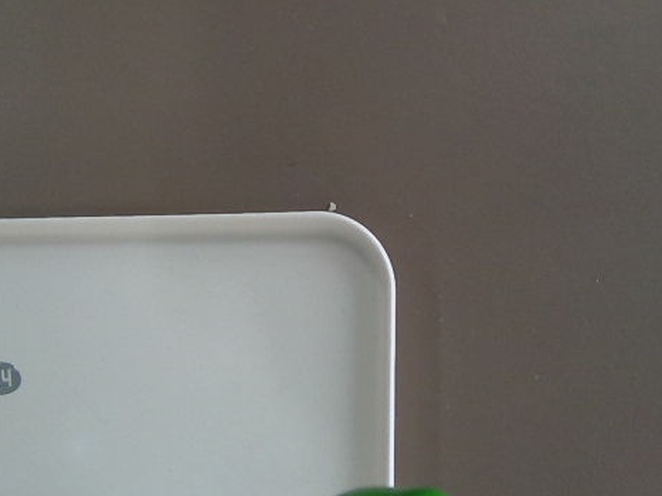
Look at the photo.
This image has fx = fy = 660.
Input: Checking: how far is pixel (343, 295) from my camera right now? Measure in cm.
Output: The range from the camera to pixel (343, 295) is 29.1 cm.
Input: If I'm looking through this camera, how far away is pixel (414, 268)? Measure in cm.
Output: The distance between the lens and pixel (414, 268) is 28.6 cm.
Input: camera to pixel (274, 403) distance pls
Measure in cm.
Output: The camera's distance to pixel (274, 403) comes out to 29.3 cm.
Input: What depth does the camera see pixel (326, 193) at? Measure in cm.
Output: The scene depth at pixel (326, 193) is 30.0 cm.
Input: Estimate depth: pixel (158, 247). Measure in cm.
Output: From the viewpoint of this photo, pixel (158, 247) is 31.6 cm away.
